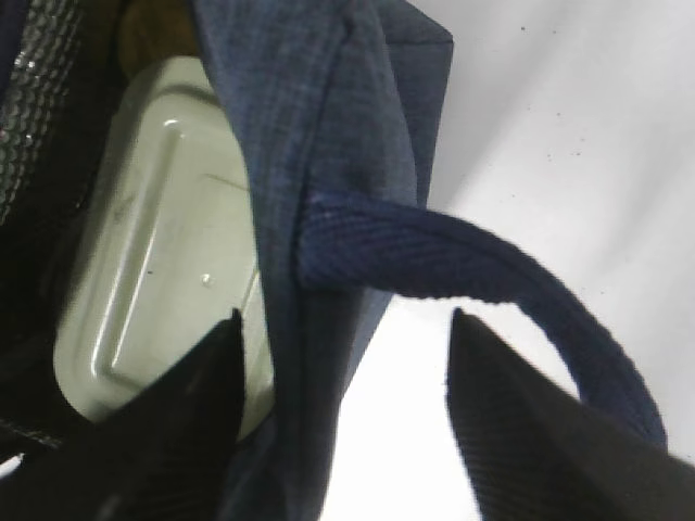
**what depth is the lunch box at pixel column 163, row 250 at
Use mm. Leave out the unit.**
191

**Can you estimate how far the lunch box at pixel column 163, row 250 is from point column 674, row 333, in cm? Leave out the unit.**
23.3

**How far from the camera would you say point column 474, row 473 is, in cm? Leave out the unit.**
10.3

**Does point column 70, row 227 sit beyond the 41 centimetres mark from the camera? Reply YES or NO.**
NO

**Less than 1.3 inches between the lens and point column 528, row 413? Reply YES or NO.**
NO

